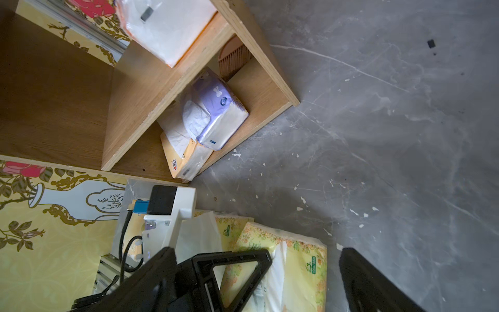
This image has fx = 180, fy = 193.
Prompt: Say the move that gets the fingers lined up with the shelf board at (148, 83). Measure in cm. Count right and up as positive.
Response: (-16.1, +6.2)

Prompt: how far forward must the claw go to be level with the shelf board at (148, 83)
Measure in cm.
Response: 21.4

